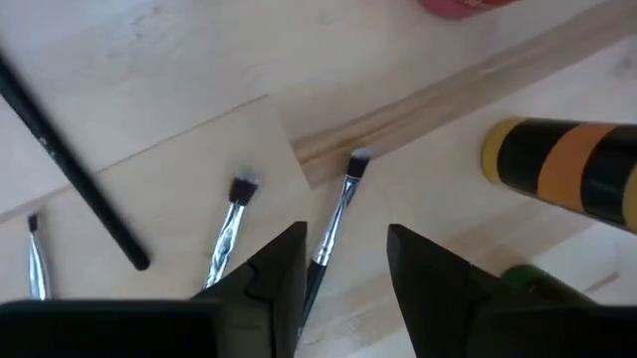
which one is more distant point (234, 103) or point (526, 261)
point (526, 261)
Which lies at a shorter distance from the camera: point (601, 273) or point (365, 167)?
point (365, 167)
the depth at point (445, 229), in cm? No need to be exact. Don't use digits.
sixteen centimetres
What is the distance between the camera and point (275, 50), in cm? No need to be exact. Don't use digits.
twelve centimetres
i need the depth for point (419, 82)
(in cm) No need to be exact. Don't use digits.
fourteen centimetres
